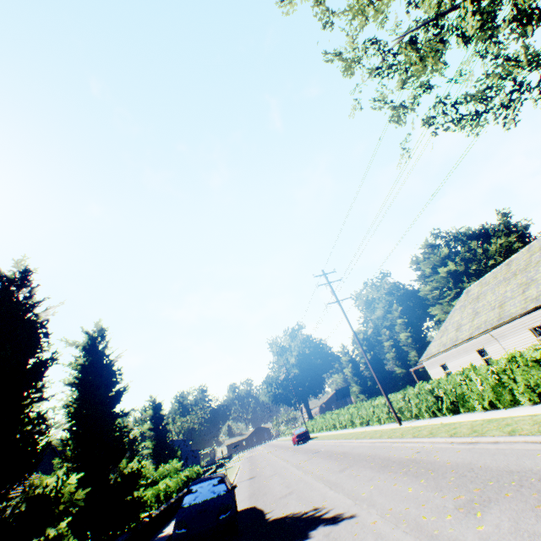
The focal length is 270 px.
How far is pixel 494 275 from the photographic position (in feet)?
77.9

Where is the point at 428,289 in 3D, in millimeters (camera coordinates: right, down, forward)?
(31745, 3830, 54469)

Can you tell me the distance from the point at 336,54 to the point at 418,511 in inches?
835

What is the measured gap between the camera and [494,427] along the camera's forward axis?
8836 mm

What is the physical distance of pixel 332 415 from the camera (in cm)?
3138

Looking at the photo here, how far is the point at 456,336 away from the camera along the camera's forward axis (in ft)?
79.3

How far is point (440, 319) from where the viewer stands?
52.3 metres

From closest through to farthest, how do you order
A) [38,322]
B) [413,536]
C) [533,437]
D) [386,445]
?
[413,536] < [533,437] < [38,322] < [386,445]

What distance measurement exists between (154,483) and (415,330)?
51.2 metres

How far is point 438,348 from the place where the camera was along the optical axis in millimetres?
26203

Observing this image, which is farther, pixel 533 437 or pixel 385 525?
pixel 533 437

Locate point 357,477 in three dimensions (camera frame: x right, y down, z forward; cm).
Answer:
(313, 739, 967)

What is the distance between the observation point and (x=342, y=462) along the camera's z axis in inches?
516

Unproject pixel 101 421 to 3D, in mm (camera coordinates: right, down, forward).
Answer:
(-8265, 7395, 13258)

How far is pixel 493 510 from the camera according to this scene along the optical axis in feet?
15.1

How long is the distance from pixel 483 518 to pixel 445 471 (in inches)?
122

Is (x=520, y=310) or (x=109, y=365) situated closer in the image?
(x=109, y=365)

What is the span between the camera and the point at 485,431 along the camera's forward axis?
877cm

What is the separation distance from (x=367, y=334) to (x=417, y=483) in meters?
64.4

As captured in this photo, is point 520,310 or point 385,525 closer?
point 385,525

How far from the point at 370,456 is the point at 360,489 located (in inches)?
188

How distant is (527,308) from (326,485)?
17.3m

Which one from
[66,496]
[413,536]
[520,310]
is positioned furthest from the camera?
[520,310]
